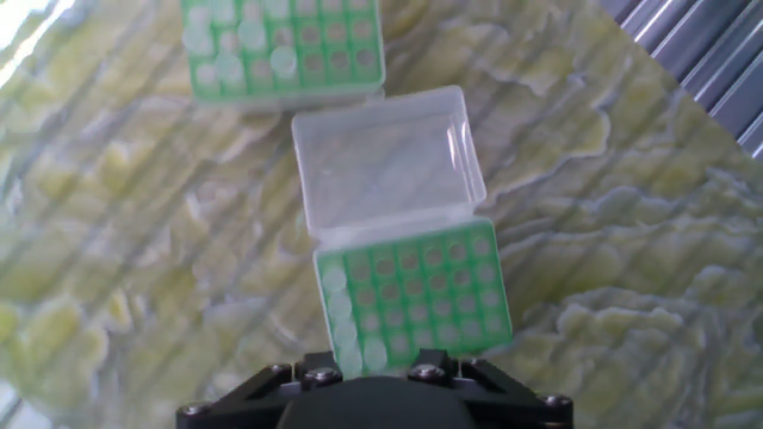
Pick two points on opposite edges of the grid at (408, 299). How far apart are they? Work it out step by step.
Physical span: about 12.0 cm
Edges: (327, 315), (502, 281)
Span in the image = sqrt((502 - 327)^2 + (315 - 281)^2) = 178 px
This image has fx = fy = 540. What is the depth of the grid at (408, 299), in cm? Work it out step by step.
Distance from the camera = focal length * physical span / span in the image = 540 * 12.0 / 178 = 36.4 cm
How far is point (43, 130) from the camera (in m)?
0.465
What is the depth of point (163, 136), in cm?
47.2
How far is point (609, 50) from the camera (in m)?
0.490
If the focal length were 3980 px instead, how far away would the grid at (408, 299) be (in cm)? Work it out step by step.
Distance from the camera = focal length * physical span / span in the image = 3980 * 12.0 / 178 = 268.3 cm
